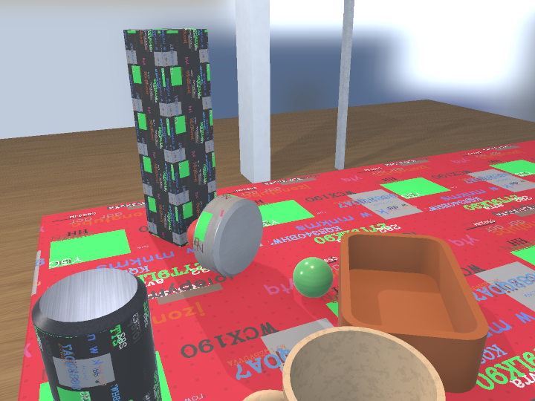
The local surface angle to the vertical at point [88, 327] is 45°.
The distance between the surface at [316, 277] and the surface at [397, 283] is 0.093 meters.
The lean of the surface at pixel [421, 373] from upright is 2°.
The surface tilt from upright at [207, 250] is 3°.
